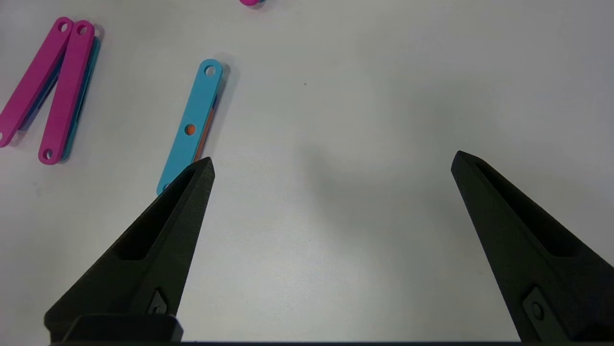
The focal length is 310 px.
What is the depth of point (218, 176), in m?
0.250
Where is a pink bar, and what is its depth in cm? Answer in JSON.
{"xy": [82, 35], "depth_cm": 26.9}
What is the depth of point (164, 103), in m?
0.264
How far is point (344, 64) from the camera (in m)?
0.247
